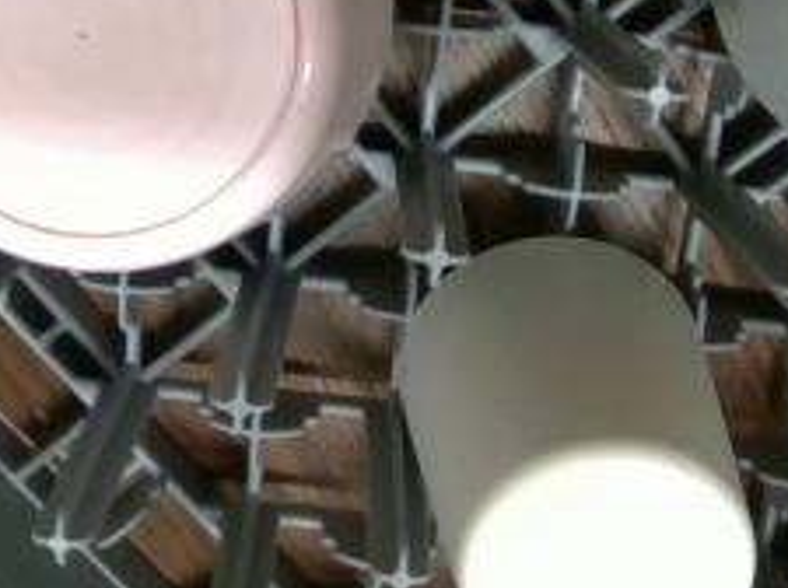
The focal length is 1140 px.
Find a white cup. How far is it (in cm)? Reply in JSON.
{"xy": [562, 414], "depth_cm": 21.6}
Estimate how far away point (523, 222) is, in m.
0.302
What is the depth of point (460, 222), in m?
0.275
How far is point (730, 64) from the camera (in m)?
0.287
